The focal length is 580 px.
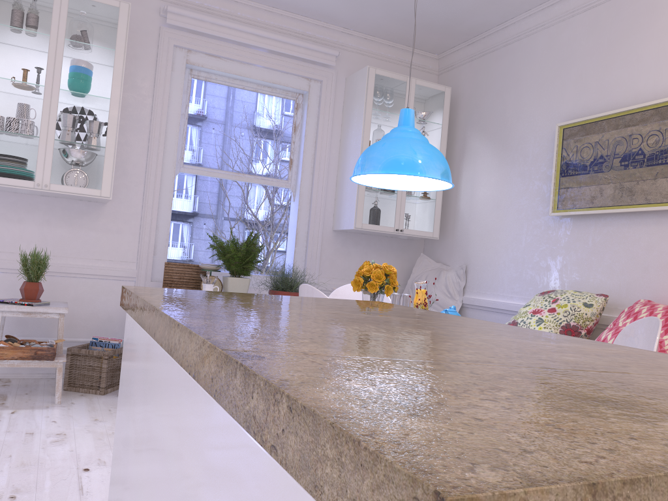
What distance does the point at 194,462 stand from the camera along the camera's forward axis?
1.81 feet

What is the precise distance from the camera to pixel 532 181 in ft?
13.7

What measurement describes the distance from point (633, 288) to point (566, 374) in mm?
3214

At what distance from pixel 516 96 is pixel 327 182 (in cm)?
163

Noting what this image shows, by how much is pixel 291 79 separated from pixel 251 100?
1.25ft

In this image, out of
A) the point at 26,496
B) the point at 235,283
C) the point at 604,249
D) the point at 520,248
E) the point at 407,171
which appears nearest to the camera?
the point at 26,496

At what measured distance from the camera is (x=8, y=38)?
352 centimetres

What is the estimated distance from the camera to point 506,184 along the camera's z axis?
441 cm

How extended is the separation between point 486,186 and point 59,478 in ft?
11.7

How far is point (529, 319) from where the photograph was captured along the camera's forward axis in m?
3.47

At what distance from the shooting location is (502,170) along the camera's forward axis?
14.6ft

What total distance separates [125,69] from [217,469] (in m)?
4.24

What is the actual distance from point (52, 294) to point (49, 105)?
1.28 meters

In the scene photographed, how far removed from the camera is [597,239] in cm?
362

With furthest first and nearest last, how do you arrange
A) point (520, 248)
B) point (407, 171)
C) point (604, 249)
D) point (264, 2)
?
point (264, 2) → point (520, 248) → point (604, 249) → point (407, 171)

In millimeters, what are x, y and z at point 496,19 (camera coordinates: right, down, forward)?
(1251, -1777, 4446)

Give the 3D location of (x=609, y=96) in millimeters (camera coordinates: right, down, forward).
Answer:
(1735, -967, 3642)

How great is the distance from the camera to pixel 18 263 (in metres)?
3.89

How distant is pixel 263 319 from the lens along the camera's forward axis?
2.63ft

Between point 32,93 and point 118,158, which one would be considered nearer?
point 32,93

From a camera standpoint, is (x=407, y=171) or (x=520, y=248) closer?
(x=407, y=171)

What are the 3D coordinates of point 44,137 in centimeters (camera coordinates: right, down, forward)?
(-181, -71, 361)
